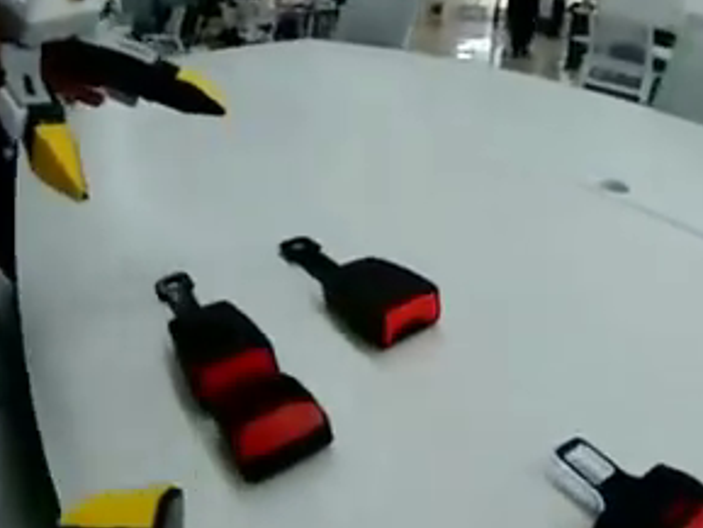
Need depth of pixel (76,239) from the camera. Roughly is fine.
18 inches

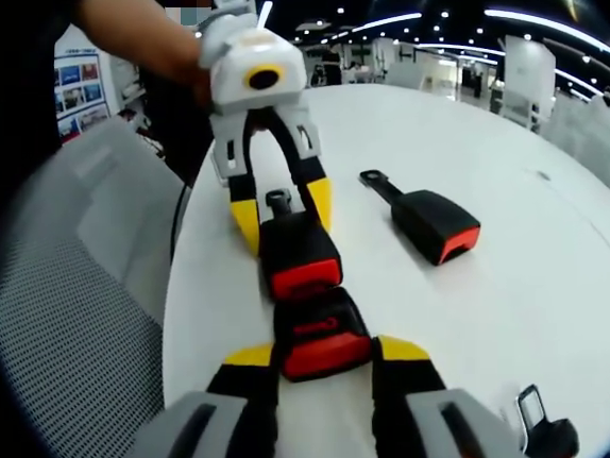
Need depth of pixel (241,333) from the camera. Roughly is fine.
5 inches

